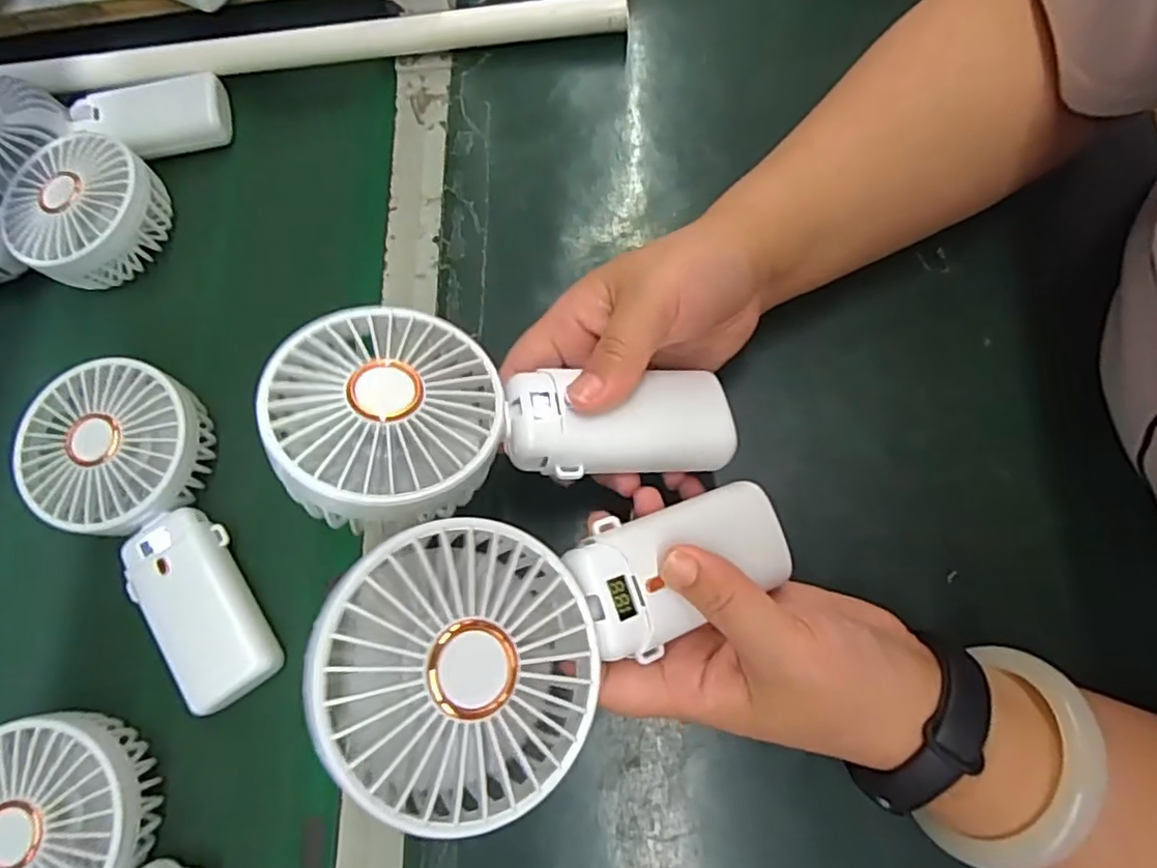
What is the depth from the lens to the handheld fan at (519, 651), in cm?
22.8
